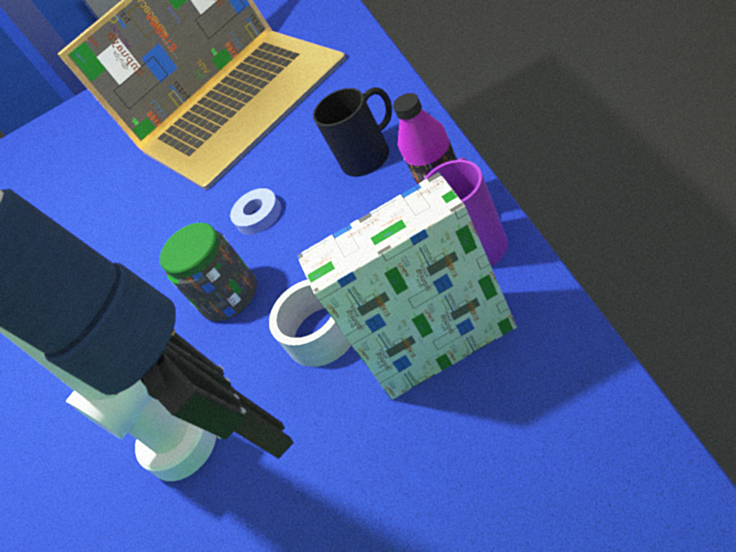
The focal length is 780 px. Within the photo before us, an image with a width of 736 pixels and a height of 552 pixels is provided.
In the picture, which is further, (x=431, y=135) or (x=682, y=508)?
(x=431, y=135)

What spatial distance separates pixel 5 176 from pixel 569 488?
124.1 cm

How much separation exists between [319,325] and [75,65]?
640 mm

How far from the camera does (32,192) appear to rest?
1414mm

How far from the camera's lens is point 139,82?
1.306m

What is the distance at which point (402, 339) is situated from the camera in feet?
2.560

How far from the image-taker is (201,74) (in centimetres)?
136.5

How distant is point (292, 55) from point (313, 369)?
2.141 feet

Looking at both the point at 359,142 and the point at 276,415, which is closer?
the point at 276,415

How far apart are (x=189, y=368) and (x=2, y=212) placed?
13.4 cm

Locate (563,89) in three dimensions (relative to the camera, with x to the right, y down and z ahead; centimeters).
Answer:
(57.3, -54.6, 227.8)

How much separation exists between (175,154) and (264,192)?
9.98 inches

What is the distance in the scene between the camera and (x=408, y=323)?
2.518 ft

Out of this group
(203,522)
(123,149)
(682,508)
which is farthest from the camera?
(123,149)

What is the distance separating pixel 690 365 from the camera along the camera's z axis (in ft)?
5.279

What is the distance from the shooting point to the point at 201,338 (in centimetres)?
101.0

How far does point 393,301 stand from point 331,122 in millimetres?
429

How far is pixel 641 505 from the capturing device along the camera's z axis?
0.672 metres

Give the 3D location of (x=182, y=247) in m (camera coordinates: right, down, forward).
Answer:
(-0.230, -0.036, 0.963)

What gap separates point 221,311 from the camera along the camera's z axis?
992mm

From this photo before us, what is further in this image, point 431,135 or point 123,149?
point 123,149

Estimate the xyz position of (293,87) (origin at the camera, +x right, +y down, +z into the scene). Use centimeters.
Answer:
(-12.3, -30.8, 127.3)

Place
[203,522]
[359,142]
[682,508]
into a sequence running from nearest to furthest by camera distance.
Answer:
[682,508] → [203,522] → [359,142]
